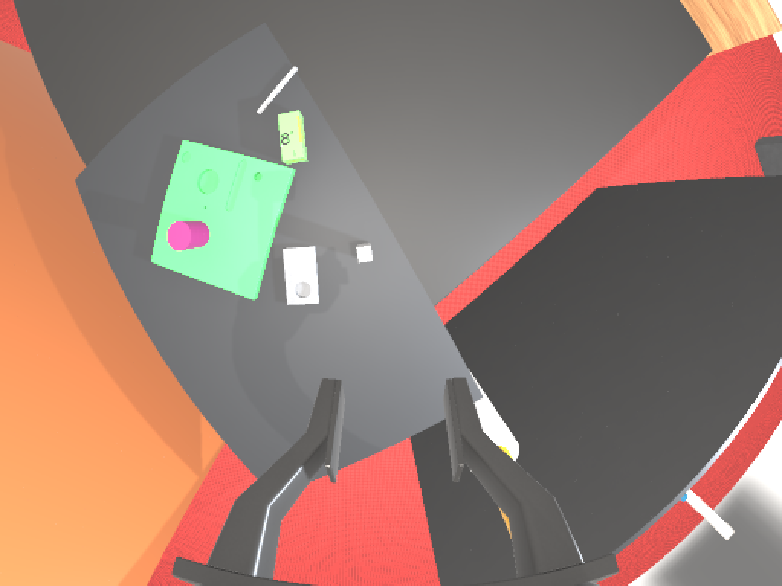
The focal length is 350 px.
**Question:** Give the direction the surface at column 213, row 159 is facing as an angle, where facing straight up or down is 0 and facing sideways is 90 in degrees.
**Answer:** 0

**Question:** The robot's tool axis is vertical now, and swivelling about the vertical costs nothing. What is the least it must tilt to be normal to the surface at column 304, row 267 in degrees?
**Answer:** 0

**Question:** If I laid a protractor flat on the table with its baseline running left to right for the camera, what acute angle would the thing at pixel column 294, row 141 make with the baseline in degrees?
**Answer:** 83

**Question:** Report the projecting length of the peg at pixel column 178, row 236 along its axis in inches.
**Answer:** 2

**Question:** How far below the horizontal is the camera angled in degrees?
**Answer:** 78

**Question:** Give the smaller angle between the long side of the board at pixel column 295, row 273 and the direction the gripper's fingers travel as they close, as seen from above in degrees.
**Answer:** 88

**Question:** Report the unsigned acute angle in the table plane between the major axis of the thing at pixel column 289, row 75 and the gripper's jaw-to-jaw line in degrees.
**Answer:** 52

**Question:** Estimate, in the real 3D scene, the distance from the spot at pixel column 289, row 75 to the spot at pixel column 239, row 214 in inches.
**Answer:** 8

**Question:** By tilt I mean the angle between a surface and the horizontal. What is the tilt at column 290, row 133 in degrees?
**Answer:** 0

